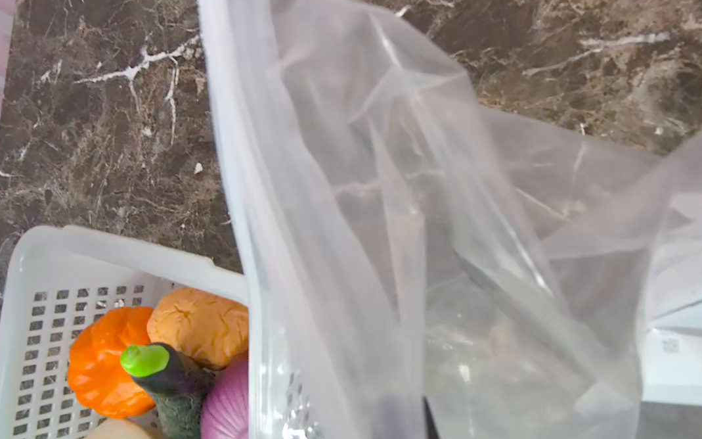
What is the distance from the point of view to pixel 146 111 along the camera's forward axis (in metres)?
0.464

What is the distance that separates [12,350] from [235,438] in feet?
0.653

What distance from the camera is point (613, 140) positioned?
0.242 meters

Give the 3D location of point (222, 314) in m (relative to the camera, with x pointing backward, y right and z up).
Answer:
(-0.336, -0.089, -0.061)

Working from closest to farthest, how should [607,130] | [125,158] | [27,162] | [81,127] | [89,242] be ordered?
1. [607,130]
2. [89,242]
3. [125,158]
4. [81,127]
5. [27,162]

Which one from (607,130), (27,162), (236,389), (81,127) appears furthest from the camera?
(27,162)

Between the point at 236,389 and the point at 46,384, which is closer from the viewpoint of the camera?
the point at 236,389

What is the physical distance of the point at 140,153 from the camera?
0.467 meters

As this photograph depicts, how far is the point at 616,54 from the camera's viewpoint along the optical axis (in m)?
0.239

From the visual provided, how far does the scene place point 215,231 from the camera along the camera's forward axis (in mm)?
410

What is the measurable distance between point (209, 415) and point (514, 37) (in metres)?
0.303

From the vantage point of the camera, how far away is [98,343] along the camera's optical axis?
366mm

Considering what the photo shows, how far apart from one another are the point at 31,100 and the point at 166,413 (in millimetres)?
454

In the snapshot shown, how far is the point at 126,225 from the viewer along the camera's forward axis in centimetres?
47.3

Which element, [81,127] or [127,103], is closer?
[127,103]

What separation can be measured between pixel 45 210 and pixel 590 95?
578 millimetres

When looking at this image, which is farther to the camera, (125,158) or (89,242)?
(125,158)

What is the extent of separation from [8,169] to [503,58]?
0.614 meters

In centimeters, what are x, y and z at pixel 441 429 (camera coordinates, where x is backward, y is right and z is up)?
(-23.3, 4.8, -9.9)

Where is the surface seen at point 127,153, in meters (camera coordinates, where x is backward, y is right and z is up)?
(-0.477, -0.225, 0.066)

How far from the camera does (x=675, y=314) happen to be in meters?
0.206

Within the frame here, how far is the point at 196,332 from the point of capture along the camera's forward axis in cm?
33.1
